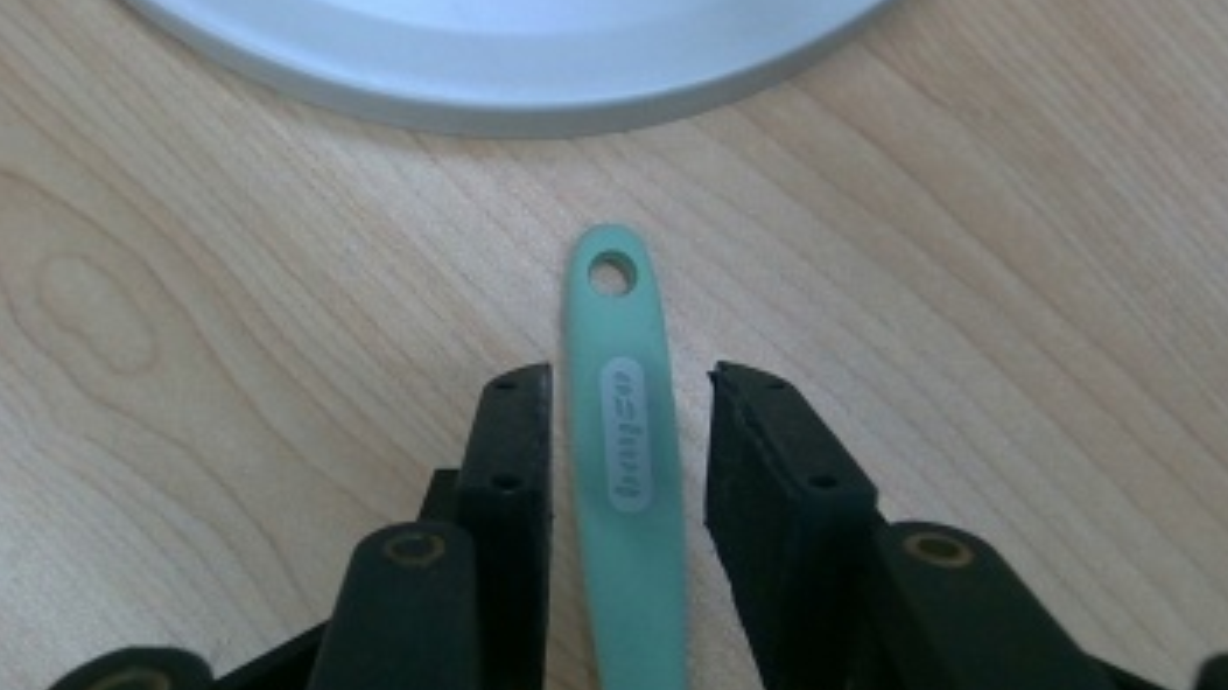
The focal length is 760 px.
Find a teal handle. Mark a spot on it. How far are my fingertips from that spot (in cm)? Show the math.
Where the fingertips would meet: at (628, 436), depth ≈ 11.2 cm
Teal handle: at (624, 425), depth ≈ 12.3 cm
Ahead = object depth − fingertip depth = 12.3 − 11.2 = 1.1 cm
Right of the fingertips ≈ 0.0 cm
Down from the fingertips ≈ -0.1 cm
Distance = √(ahead² + right² + down²) = √(1.1² + 0.0² + (-0.1)²) = 1.1 cm
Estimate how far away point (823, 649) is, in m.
0.077
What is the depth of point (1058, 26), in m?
0.137
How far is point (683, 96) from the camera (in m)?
0.125
